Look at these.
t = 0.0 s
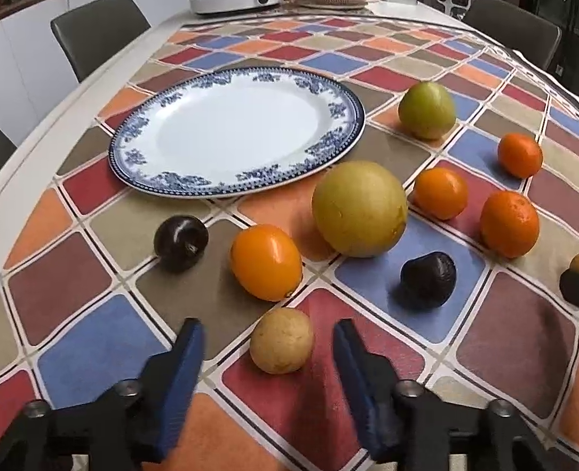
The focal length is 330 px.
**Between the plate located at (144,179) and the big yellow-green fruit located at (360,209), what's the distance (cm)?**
14.7cm

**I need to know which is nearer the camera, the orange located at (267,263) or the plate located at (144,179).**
the orange

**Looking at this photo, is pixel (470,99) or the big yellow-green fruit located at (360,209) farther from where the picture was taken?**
pixel (470,99)

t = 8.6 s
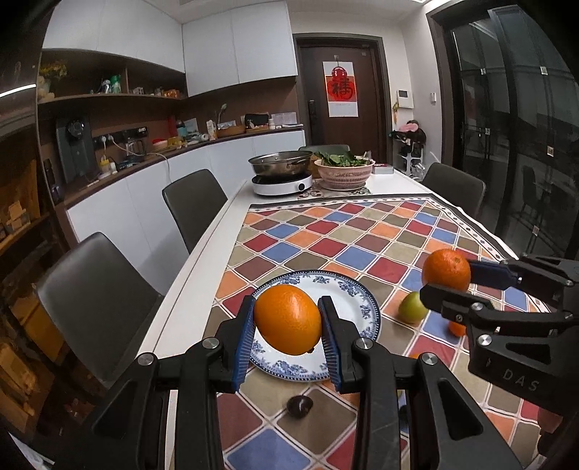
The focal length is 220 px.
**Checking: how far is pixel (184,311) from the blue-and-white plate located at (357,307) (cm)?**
30.6cm

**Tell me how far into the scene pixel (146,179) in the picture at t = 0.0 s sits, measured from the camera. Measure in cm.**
20.9cm

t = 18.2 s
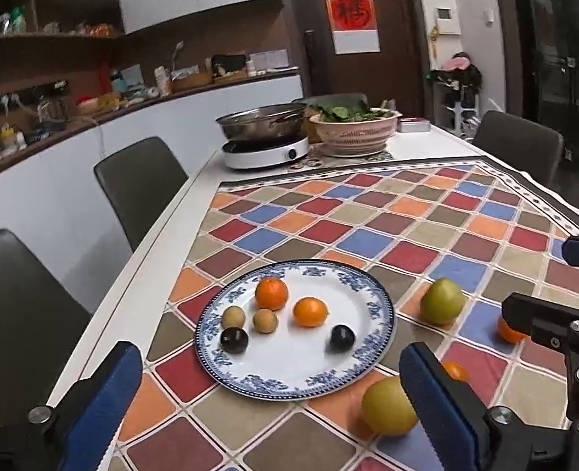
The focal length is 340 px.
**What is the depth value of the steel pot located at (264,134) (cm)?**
86.2cm

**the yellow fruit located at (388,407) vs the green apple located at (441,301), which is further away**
the green apple

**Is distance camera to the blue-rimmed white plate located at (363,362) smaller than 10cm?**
nope

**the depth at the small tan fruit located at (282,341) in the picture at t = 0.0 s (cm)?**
12.2cm

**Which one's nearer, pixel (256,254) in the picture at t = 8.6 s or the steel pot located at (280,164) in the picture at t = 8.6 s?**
pixel (256,254) in the picture at t = 8.6 s

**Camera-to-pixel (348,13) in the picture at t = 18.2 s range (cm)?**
205.4cm

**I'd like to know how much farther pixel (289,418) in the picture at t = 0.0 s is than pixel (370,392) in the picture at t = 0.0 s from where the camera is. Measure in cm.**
4.2cm

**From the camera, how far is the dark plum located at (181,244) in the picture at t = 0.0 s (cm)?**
16.0cm

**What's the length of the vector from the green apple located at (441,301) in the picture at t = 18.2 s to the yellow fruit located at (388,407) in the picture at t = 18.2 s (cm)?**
13.7cm

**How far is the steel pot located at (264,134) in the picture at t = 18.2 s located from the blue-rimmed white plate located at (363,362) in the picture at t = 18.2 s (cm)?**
70.0cm

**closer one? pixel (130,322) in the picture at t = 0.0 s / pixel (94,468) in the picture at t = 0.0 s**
pixel (94,468) in the picture at t = 0.0 s

